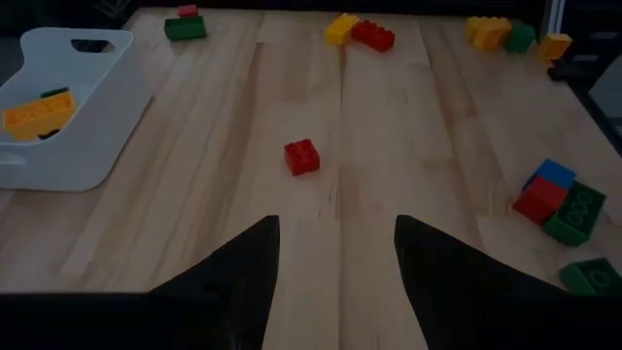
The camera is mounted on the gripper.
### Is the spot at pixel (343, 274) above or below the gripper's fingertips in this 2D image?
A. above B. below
B

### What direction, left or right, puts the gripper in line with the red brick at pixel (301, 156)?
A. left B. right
A

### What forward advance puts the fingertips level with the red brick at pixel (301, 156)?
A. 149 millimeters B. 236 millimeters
B

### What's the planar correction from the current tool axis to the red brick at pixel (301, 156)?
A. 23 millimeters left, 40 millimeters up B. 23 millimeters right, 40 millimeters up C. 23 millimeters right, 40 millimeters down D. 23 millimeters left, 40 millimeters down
D

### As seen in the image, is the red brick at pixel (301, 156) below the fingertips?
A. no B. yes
A

